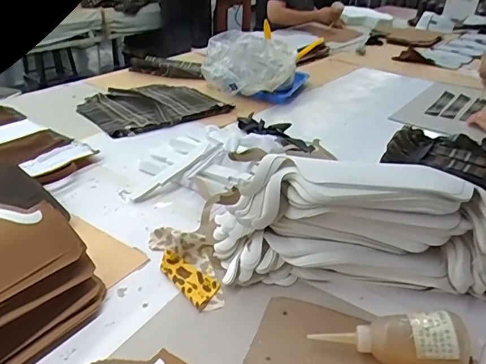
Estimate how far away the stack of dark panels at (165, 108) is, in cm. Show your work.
Opposite edges: (76, 111), (234, 106)
True size ≈ 43.4 cm
Size in pixels = √((234 − 76)² + (111 − 106)²) = 158 px
Focal length ≈ 430 px
Depth = focal length × true size ÷ size in pixels = 430 × 43.4 ÷ 158 = 118.1 cm
